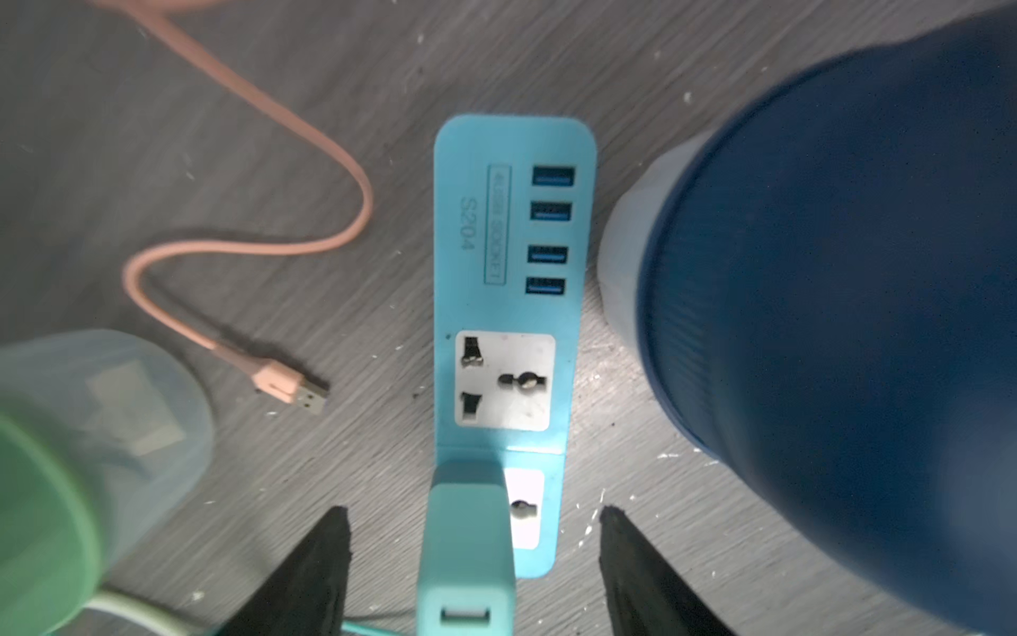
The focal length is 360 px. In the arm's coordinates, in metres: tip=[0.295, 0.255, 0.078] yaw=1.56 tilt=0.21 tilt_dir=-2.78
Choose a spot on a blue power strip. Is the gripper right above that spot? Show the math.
Blue power strip: pixel (514, 166)
Where the gripper would land: (499, 450)
Offset right in the picture: about 0.003 m
Offset up in the picture: about 0.087 m
Picture right, in the arm's axes = (cos(yaw), sin(yaw)) = (cos(1.56), sin(1.56)) = (0.011, 1.000)
Picture up, in the arm's axes = (-sin(yaw), cos(yaw)) = (-1.000, 0.011)
Move = offset right * picture right + offset up * picture up = 0.003 * (0.011, 1.000) + 0.087 * (-1.000, 0.011) = (-0.087, 0.004) m
New position = tip + move = (0.295, 0.255) + (-0.087, 0.004) = (0.208, 0.259) m
Distance to move = sqrt((-0.087)^2 + 0.004^2) = 0.087 m
Lined up (within 0.02 m)? 0.087 >= 0.02, so no
